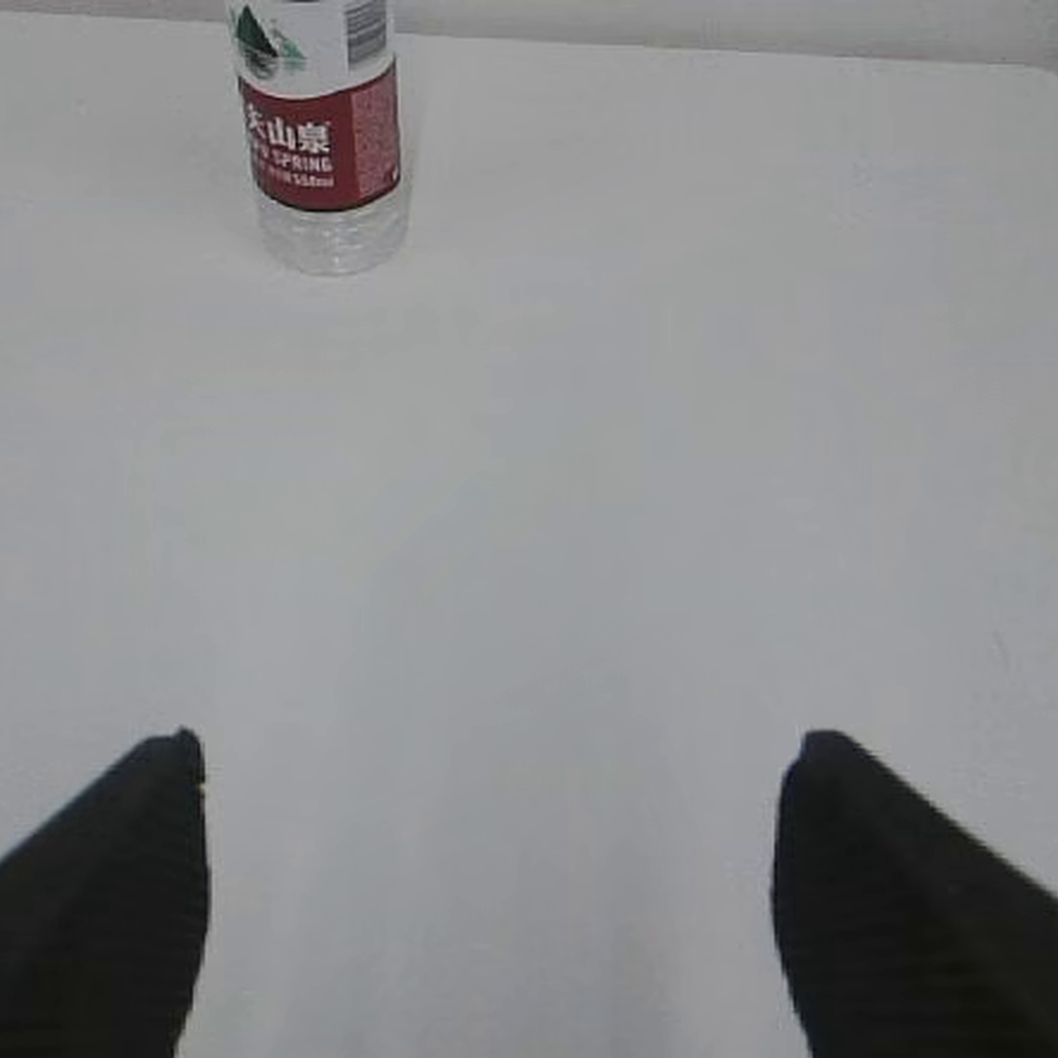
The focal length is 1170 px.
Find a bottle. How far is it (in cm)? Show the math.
Position in the image: (313, 58)
Edge pixels: (250, 140), (397, 128)
Span in the image = √((397 − 250)² + (140 − 128)²) = 147 px
Physical span ≈ 5.7 cm
Depth = focal length × physical span ÷ span in the image = 1170 × 5.7 ÷ 147 = 45.4 cm
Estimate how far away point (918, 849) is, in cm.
9.0
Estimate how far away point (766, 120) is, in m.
0.57
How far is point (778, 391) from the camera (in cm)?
45.8
